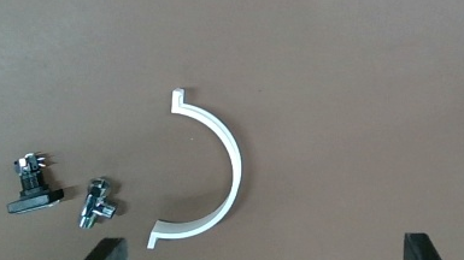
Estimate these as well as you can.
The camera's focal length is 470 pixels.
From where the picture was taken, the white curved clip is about 55.3 centimeters away.
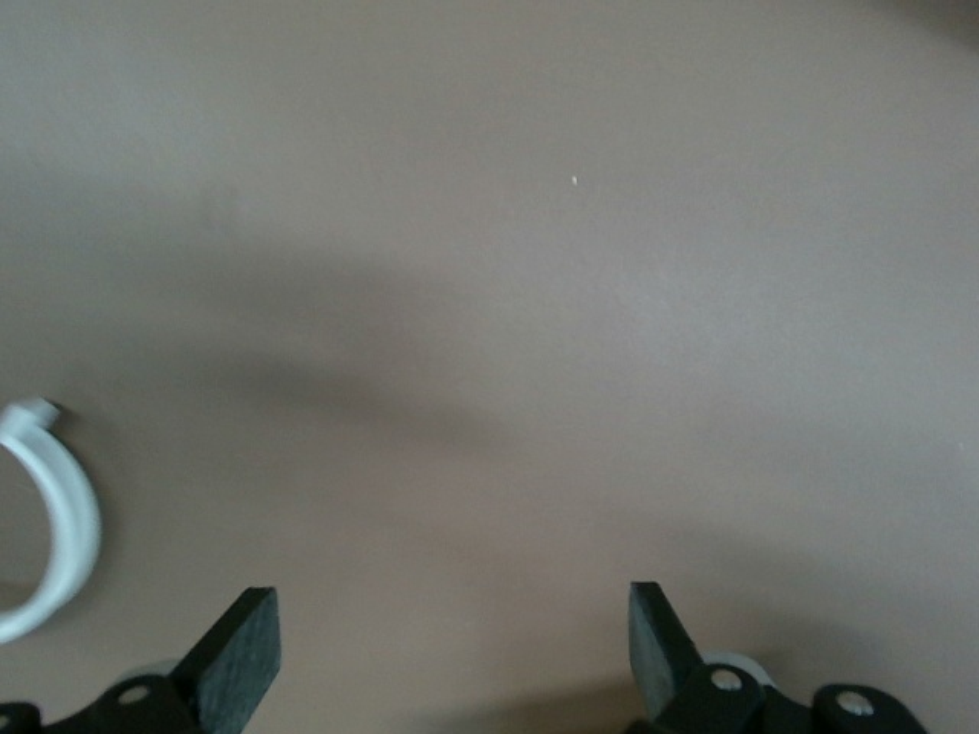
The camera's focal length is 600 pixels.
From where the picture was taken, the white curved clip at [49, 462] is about 36.8 centimeters away.
